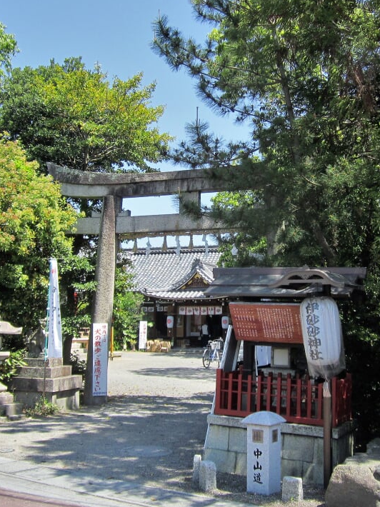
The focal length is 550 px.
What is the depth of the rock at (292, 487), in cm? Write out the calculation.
Opposite edges: (292, 476), (292, 501)
Actual size ≈ 31.2 cm
Apparent size = 501 − 476 = 25 px
Distance = focal length × actual size ÷ apparent size = 550 × 31.2 ÷ 25 = 686.4 cm
